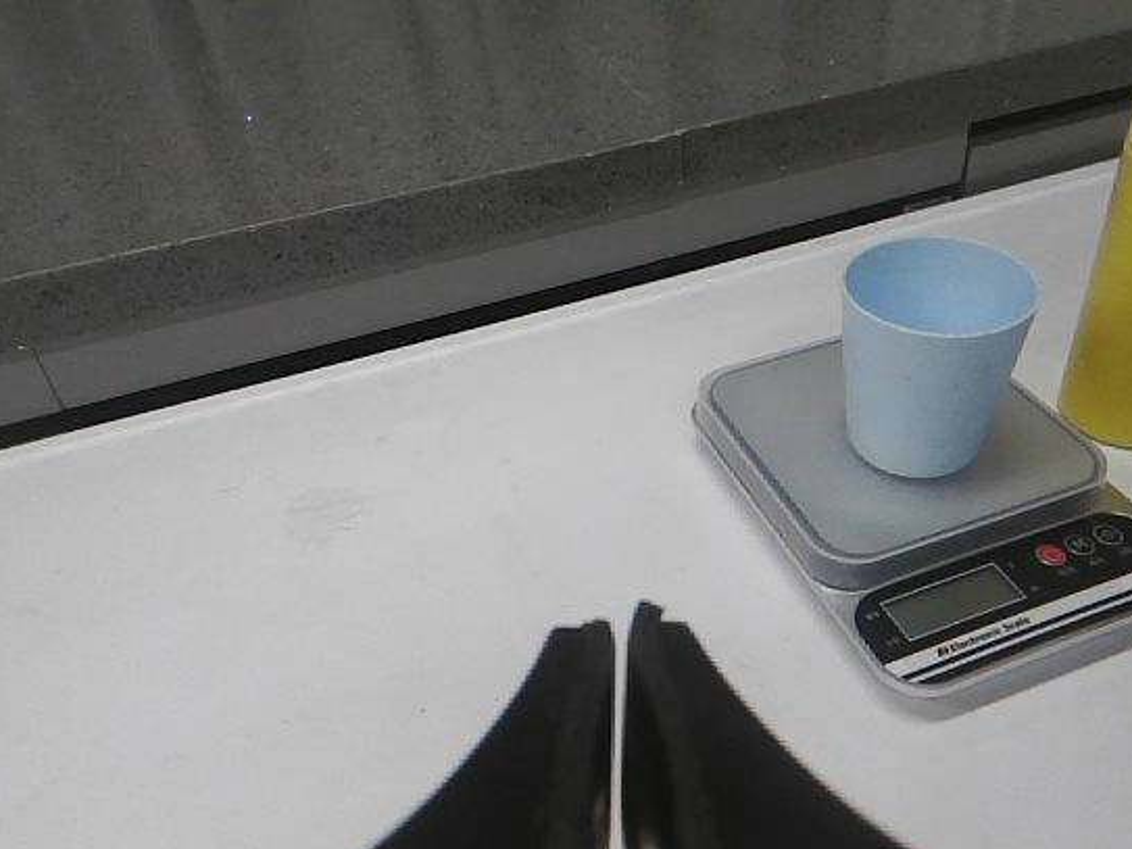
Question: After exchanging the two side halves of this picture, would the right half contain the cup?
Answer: no

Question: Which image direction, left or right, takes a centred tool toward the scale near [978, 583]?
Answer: right

